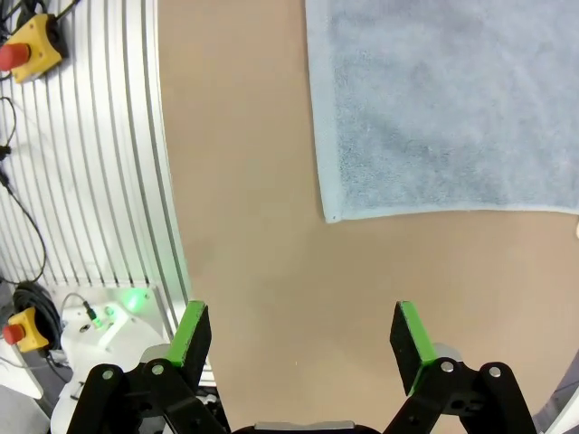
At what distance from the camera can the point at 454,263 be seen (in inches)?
12.03

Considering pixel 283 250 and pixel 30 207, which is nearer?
pixel 283 250

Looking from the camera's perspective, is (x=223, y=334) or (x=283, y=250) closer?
(x=283, y=250)

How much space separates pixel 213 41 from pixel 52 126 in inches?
13.38

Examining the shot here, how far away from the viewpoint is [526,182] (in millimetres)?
271

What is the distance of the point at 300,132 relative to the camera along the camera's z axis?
0.263m

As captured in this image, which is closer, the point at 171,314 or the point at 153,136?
the point at 153,136

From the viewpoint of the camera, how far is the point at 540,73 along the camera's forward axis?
22.9 cm

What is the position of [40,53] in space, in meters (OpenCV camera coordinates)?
(-0.333, -0.226, 0.301)

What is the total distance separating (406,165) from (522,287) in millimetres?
222

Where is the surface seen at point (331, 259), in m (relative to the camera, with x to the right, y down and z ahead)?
(0.038, 0.033, 0.304)

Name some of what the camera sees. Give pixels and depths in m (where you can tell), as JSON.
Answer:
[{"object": "red button", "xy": [12, 57]}, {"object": "ribbed aluminium panel", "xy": [90, 162], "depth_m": 0.414}, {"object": "pale blue-grey towel", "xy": [443, 108], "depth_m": 0.250}, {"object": "bare tan table", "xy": [245, 181], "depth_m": 0.278}, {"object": "small green light", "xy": [133, 300], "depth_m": 0.483}]

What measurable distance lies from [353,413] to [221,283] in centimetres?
26.8

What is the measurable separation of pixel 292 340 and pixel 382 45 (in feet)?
0.990

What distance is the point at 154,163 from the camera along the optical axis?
0.412 meters

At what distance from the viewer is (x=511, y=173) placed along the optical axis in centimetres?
26.8

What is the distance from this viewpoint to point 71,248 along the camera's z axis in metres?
0.469

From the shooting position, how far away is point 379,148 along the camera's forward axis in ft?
0.871
